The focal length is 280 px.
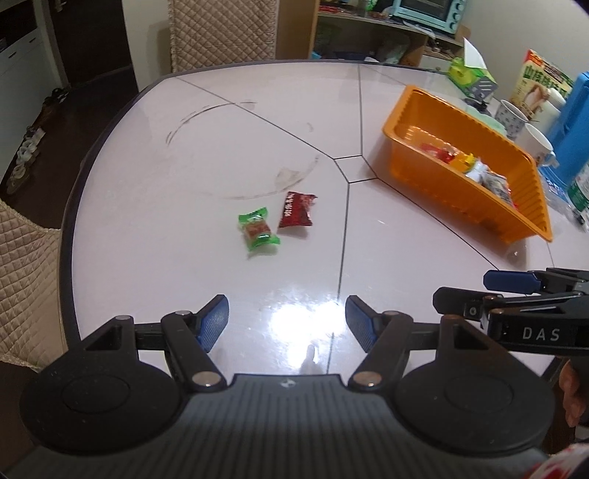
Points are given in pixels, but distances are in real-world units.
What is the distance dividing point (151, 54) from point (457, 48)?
5.158 ft

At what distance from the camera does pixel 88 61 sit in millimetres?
1766

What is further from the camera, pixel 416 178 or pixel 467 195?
pixel 416 178

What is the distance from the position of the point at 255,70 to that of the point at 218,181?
32.6 cm

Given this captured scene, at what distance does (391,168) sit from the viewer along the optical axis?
13.37 inches

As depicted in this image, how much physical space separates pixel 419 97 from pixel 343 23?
1.150 meters

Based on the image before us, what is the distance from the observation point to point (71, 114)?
1.604 meters

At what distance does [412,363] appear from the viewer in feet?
0.686

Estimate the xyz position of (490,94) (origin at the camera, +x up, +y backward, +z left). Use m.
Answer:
(0.347, -0.483, -0.510)

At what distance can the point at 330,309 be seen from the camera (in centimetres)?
23.9

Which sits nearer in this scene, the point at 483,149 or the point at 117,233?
the point at 117,233

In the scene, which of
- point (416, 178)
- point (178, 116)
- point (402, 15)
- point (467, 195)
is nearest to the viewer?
point (467, 195)

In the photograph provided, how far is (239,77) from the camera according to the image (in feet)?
1.541

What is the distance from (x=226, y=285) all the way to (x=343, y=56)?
51.86 inches

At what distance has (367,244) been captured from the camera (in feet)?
0.918

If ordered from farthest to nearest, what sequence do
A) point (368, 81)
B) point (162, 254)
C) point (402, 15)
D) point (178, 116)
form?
point (402, 15)
point (368, 81)
point (178, 116)
point (162, 254)

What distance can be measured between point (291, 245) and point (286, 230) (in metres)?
0.019

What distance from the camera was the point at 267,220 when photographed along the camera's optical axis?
286mm

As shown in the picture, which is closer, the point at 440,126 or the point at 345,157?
the point at 345,157

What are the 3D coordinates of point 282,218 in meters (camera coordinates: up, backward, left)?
(0.014, -0.277, 0.004)

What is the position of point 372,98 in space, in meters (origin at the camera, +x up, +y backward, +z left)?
(0.259, -0.467, -0.164)

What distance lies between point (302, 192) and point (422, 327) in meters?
0.241

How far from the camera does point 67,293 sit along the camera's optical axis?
8.51 inches
